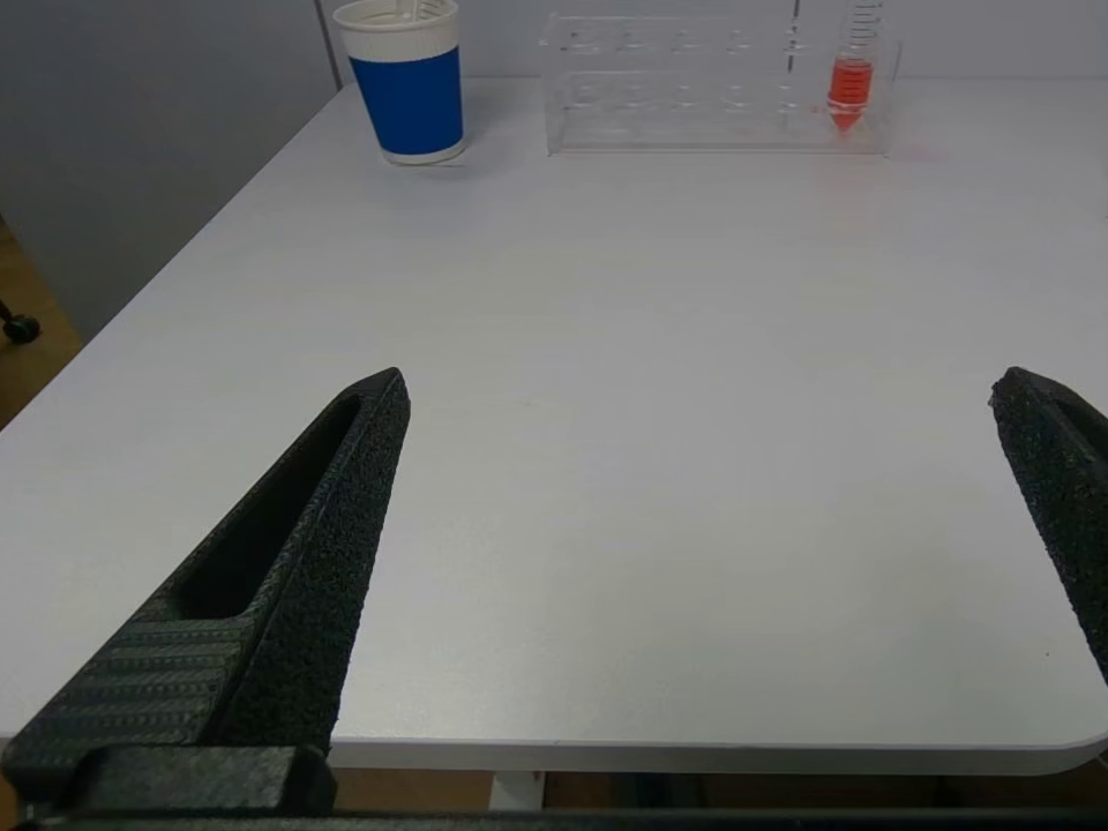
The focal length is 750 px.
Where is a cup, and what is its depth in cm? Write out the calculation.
Position in the image: (403, 47)
Edge pixels: (359, 84), (461, 78)
Span in the image = sqrt((461 - 359)^2 + (84 - 78)^2) = 102 px
Physical span: about 6.5 cm
Distance from the camera = focal length * physical span / span in the image = 750 * 6.5 / 102 = 47.8 cm
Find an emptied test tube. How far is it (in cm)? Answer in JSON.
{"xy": [850, 96], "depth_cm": 50.6}
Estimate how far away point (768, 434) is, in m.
0.30
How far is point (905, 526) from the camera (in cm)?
26.8
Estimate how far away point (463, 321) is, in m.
0.37
